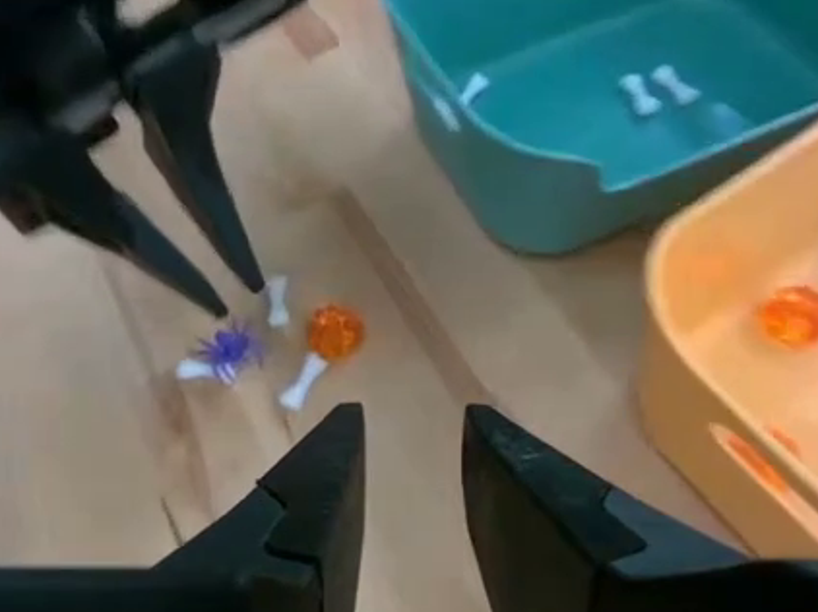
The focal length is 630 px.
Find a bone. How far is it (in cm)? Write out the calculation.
Position in the image: (303, 384)
Opposite edges: (287, 407), (319, 354)
Apparent span = √((319 - 287)² + (407 - 354)²) = 62 px
True span ≈ 2.5 cm
Distance = focal length · true span / apparent span = 630 · 2.5 / 62 = 25.4 cm
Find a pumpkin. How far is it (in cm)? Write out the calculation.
Position in the image: (795, 316)
Opposite edges: (776, 293), (816, 340)
Apparent span = √((816 - 776)² + (340 - 293)²) = 62 px
True span ≈ 2.2 cm
Distance = focal length · true span / apparent span = 630 · 2.2 / 62 = 22.4 cm
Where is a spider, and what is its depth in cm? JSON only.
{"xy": [225, 351], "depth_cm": 27.0}
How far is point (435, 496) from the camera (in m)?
0.230
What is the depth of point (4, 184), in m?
0.180
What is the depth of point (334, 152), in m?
0.317
